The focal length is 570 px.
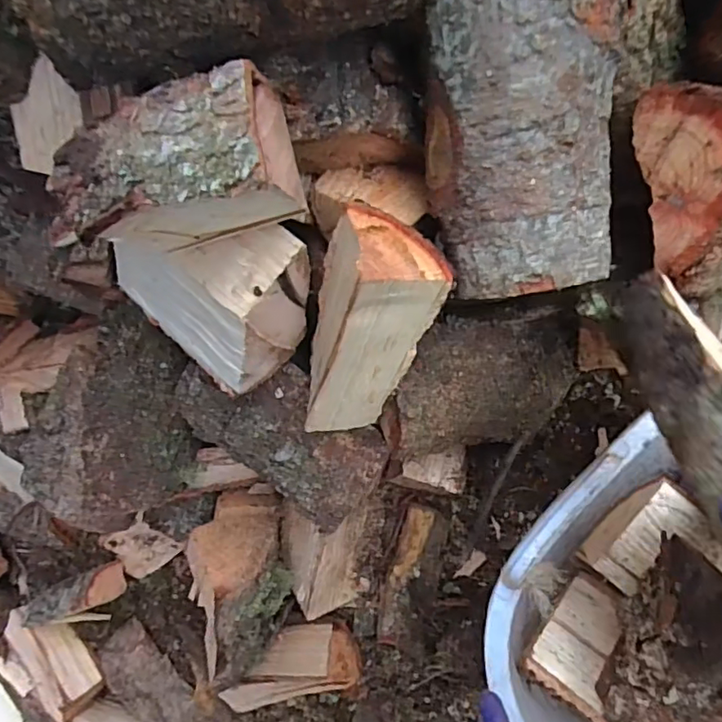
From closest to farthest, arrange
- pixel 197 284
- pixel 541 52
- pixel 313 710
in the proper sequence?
pixel 541 52, pixel 197 284, pixel 313 710

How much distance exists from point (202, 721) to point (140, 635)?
0.585 feet

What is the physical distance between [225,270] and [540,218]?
23.1 centimetres

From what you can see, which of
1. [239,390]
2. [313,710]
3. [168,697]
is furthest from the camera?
[168,697]

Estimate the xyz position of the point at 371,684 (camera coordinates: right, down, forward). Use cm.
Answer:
(1.5, 46.1, 81.9)

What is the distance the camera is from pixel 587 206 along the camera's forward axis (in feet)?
1.23

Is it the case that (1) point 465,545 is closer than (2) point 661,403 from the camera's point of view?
No

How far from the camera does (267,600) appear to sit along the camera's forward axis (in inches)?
28.77

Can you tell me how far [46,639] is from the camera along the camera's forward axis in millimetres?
1031

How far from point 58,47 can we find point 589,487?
1.655ft

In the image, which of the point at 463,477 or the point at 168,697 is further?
the point at 168,697

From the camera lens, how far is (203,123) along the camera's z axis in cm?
33.5

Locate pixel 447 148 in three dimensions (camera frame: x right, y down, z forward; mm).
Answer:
(59, -146, 393)

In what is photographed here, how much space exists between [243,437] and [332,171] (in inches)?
11.06

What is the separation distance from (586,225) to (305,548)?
1.741 feet

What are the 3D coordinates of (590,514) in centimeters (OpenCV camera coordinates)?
(24.3, 16.3, 60.6)

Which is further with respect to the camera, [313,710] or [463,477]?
[313,710]

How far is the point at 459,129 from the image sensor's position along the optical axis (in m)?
0.37

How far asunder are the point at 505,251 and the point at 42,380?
2.283 ft

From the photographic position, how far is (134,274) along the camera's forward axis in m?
0.54

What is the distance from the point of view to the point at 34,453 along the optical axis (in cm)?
70.4

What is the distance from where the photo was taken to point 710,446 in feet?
1.04

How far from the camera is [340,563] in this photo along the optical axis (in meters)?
0.74
